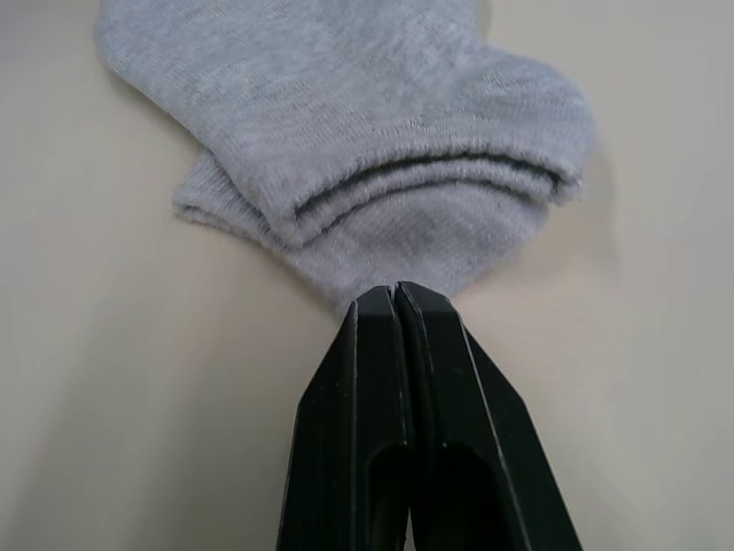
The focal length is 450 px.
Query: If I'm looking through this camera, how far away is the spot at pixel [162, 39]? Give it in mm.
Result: approx. 150 mm
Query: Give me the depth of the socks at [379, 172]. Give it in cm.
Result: approx. 10.7 cm
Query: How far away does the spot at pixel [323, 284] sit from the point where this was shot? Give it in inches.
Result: approx. 4.2 in
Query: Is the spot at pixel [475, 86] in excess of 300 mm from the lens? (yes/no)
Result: no
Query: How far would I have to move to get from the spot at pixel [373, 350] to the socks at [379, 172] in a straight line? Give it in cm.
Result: approx. 5.4 cm
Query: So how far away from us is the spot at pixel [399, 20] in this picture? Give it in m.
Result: approx. 0.141 m
